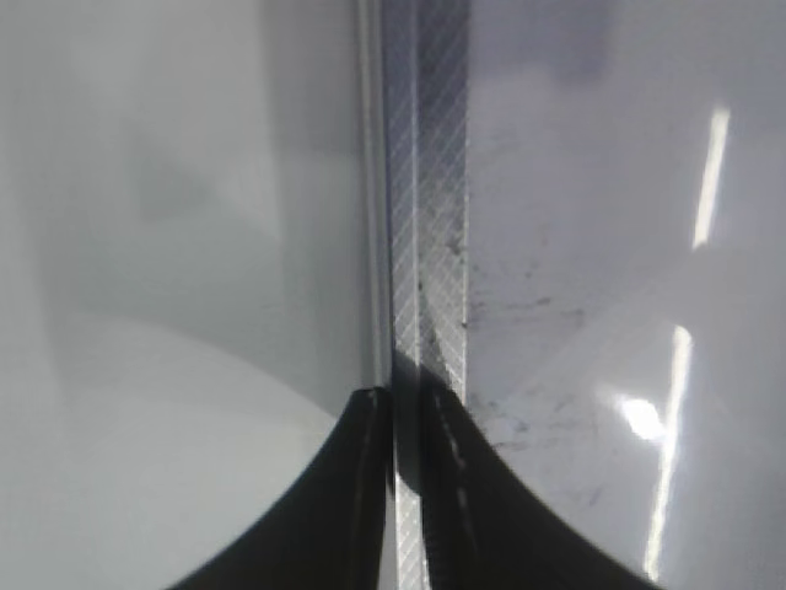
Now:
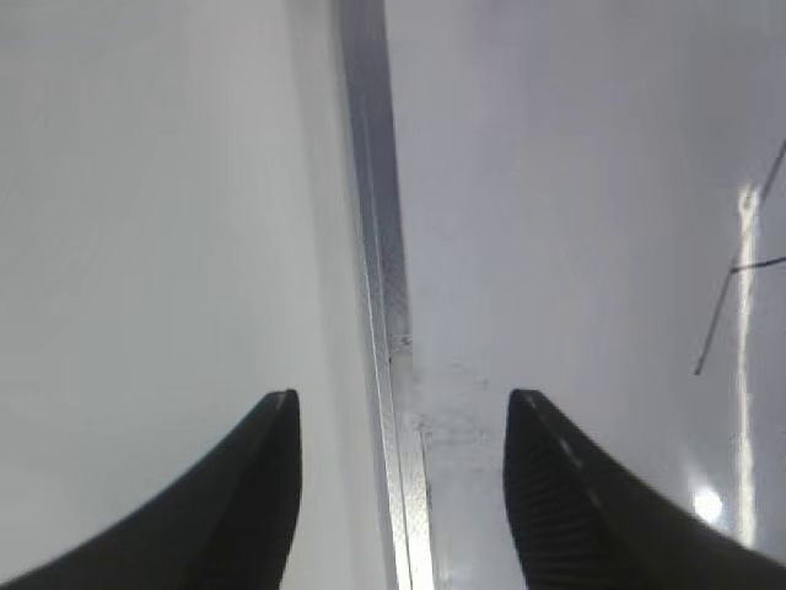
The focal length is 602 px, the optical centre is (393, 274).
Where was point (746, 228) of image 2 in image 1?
out of view
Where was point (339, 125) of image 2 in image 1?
out of view
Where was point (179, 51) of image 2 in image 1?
out of view
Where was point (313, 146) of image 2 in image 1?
out of view
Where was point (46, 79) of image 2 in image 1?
out of view
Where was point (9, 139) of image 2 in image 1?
out of view
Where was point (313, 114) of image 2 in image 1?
out of view
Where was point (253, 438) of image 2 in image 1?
on the gripper
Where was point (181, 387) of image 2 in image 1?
out of view
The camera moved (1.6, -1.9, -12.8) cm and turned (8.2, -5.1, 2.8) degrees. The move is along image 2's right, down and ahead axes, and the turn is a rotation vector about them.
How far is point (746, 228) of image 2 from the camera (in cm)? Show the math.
Match in image 1: out of view, so can't triangulate
Depth ~ 26.0 cm
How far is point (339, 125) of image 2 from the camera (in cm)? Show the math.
Match in image 1: out of view, so can't triangulate
Depth ~ 21.6 cm
